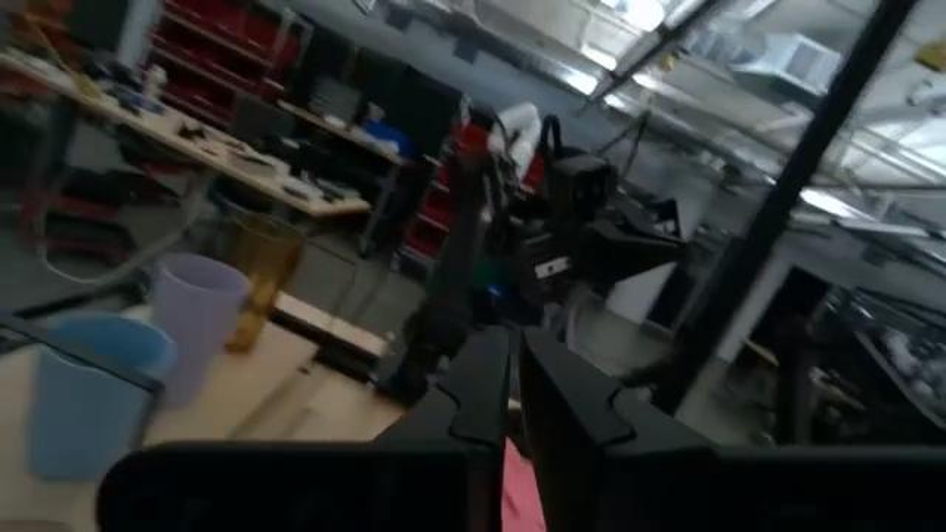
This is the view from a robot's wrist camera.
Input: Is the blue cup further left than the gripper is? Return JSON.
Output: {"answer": true}
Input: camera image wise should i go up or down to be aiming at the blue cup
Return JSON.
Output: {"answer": "down"}
